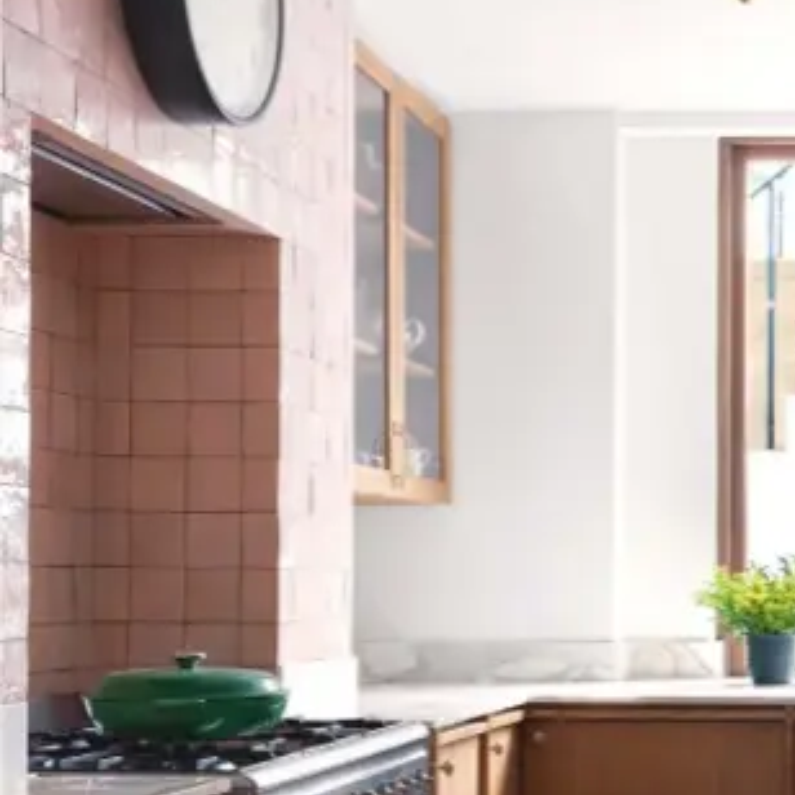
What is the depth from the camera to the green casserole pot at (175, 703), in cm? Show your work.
Edges: (87, 701), (287, 701)
Actual size parallel to the image plane ≈ 27.8 cm
Size in pixels = 287 − 87 = 200 px
Focal length ≈ 2350 px
Depth = focal length × actual size ÷ size in pixels = 2350 × 27.8 ÷ 200 = 326.6 cm
